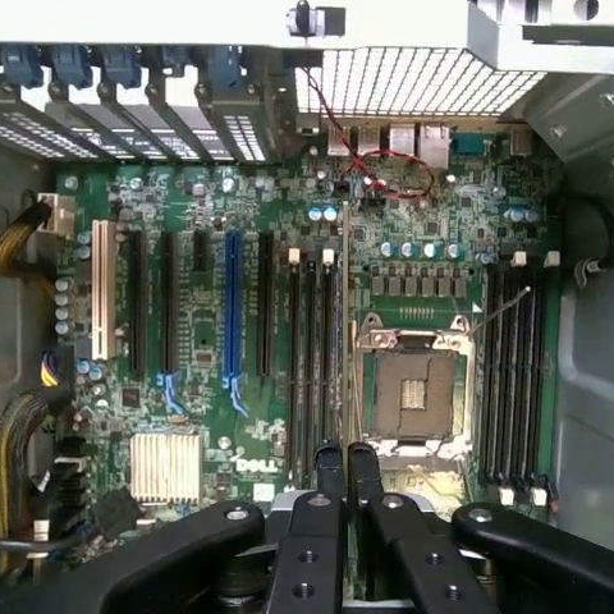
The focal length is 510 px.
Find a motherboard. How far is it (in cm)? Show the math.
Pixel: (252, 314)
Edge pixels: (56, 331), (555, 323)
Apparent size = √((555 − 56)² + (331 − 323)²) = 499 px
True size ≈ 31.7 cm
Distance = focal length × true size ÷ apparent size = 510 × 31.7 ÷ 499 = 32.4 cm
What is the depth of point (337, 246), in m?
0.317
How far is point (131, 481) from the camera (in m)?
0.332
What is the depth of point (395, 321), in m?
0.322
